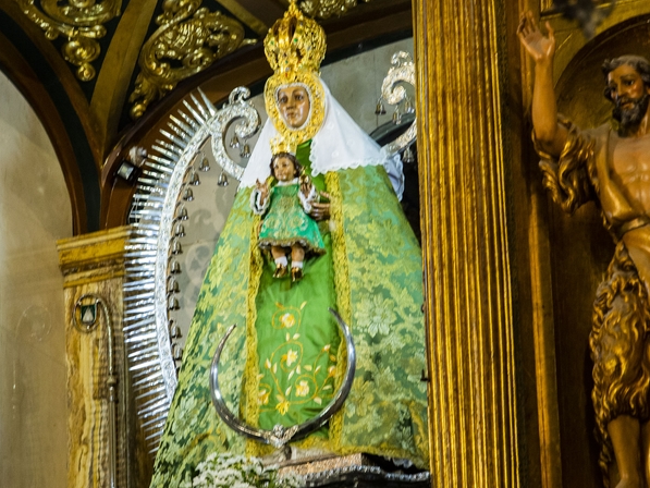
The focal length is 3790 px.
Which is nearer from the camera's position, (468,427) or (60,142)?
(468,427)

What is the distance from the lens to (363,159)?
1515cm

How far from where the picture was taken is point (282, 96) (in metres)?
15.4

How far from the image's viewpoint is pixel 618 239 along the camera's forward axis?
12348 millimetres

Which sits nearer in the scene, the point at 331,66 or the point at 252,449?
the point at 252,449

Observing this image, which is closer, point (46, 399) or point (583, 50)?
point (583, 50)

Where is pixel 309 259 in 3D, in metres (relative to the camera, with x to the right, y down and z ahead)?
(-0.06, 0.06, 14.66)

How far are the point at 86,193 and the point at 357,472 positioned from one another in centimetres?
368

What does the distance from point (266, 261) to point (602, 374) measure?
2.88 metres

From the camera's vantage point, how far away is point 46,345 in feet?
54.1

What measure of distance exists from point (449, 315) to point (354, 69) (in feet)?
15.2

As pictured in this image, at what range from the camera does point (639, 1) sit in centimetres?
1287

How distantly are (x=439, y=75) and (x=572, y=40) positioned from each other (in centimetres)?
54

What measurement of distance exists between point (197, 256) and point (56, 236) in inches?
31.8

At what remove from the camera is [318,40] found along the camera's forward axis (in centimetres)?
1552

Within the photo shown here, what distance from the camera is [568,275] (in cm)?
1275

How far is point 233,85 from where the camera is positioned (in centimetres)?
1685

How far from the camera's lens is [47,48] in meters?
16.7

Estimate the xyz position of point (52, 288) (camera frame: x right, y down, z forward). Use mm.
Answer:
(-1195, 194, 16634)

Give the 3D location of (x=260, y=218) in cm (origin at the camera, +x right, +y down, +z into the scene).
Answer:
(-25, -10, 1495)

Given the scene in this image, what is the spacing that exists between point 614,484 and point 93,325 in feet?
15.3
